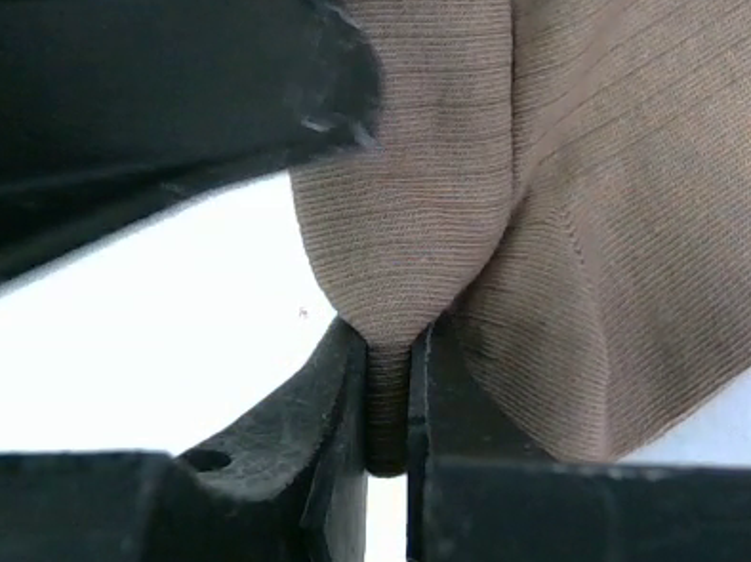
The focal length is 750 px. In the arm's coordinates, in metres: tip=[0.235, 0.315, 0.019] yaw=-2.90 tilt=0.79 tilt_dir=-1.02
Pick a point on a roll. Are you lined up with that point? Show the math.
Roll: at (405, 140)
Spot straight below the gripper: (412, 312)
Gap right in the picture ≈ 0.009 m
Gap up in the picture ≈ 0.036 m
Picture right, in the arm's axes = (cos(yaw), sin(yaw)) = (cos(-2.90), sin(-2.90)) = (-0.971, -0.239)
Picture up, in the arm's axes = (-sin(yaw), cos(yaw)) = (0.239, -0.971)
Move = gap right × picture right + gap up × picture up = 0.009 × (-0.971, -0.239) + 0.036 × (0.239, -0.971) = (0.000, -0.037) m
New position = tip + move = (0.235, 0.315) + (0.000, -0.037) = (0.235, 0.278) m
Distance to move = √(0.000² + (-0.037)²) = 0.037 m
Lined up (within 0.02 m)? 0.037 ≥ 0.02, so no
